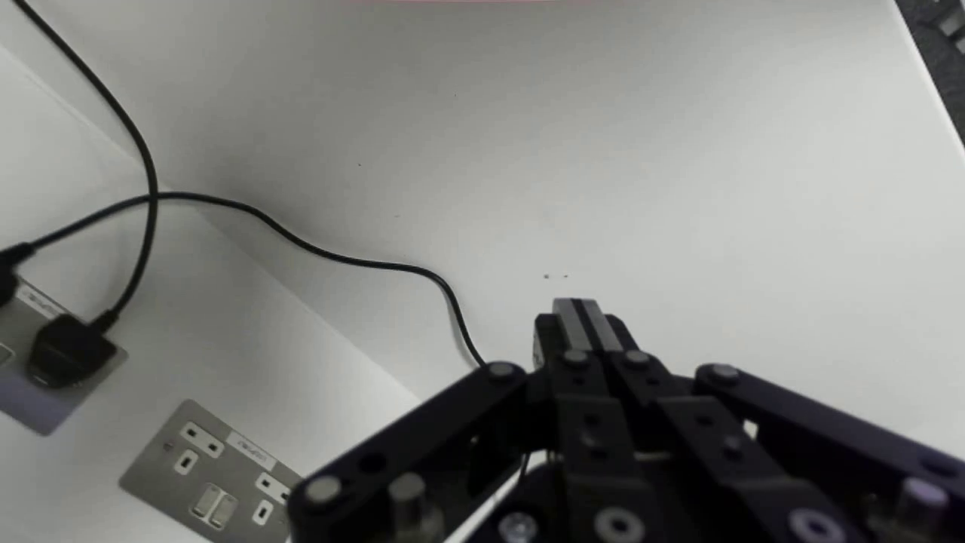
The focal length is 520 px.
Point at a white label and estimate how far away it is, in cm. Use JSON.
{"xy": [249, 449], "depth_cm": 48.1}
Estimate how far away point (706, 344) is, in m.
0.513
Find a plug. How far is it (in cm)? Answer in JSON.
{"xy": [71, 353], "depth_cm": 39.3}
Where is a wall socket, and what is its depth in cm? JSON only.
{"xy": [202, 473], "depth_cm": 44.3}
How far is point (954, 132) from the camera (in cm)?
36.3
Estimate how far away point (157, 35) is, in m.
0.444
